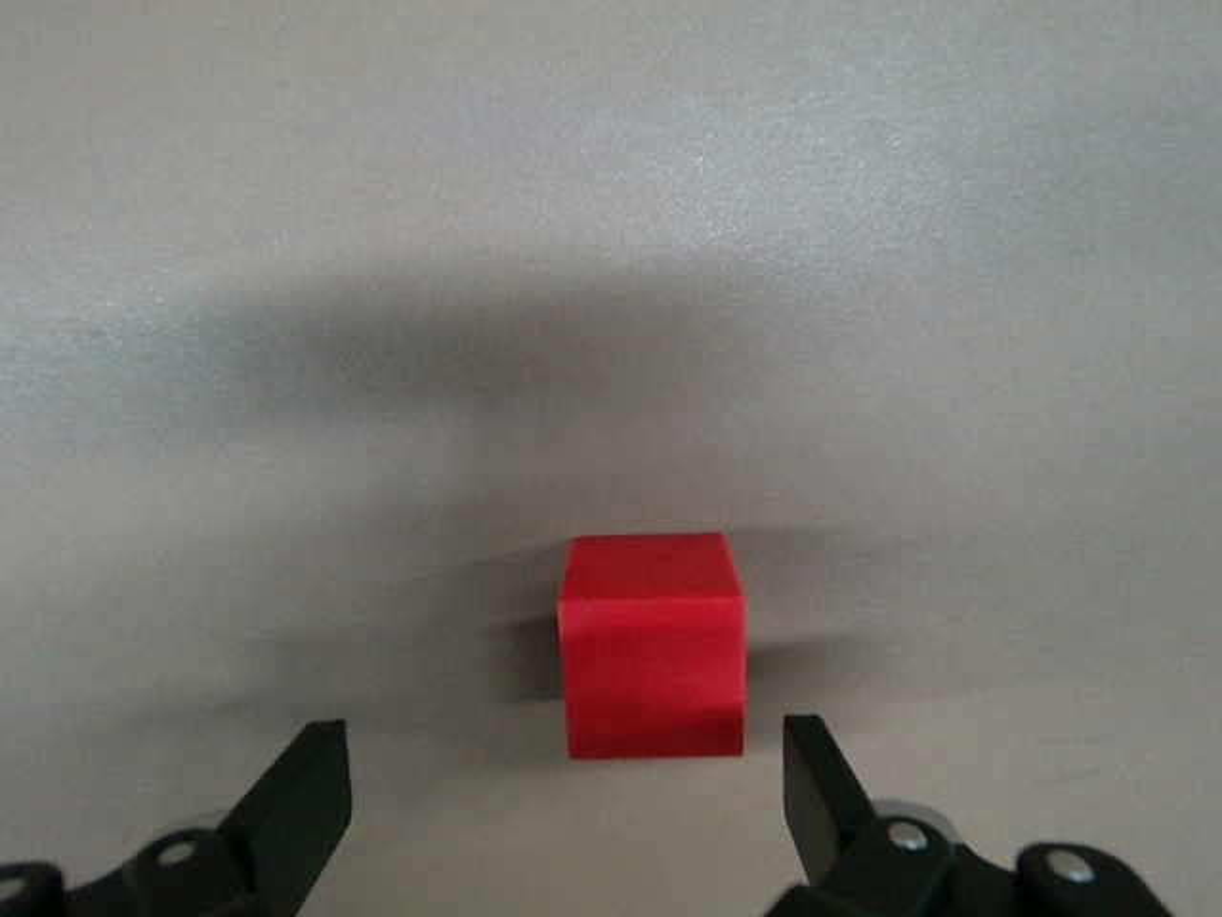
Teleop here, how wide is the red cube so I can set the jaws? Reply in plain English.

Around 3.5 cm, I'd say.

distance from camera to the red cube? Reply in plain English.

That's 14.2 cm.

